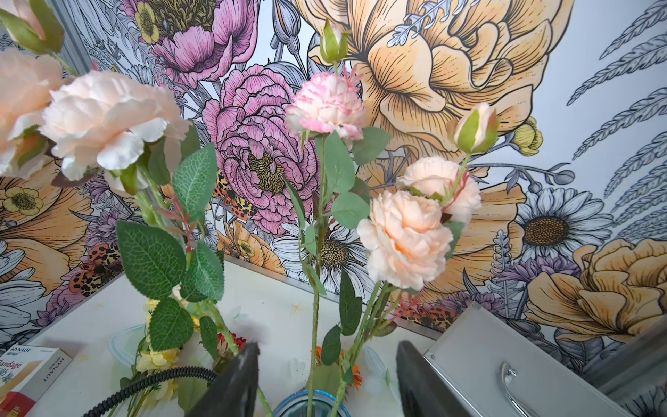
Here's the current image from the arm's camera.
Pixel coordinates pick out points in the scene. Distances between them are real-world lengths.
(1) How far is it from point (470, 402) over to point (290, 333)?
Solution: The distance is about 357 millimeters.
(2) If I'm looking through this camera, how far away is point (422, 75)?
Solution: Looks like 323 millimeters.
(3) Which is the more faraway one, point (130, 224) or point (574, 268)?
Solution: That's point (574, 268).
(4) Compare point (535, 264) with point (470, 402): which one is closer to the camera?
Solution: The nearer one is point (470, 402).
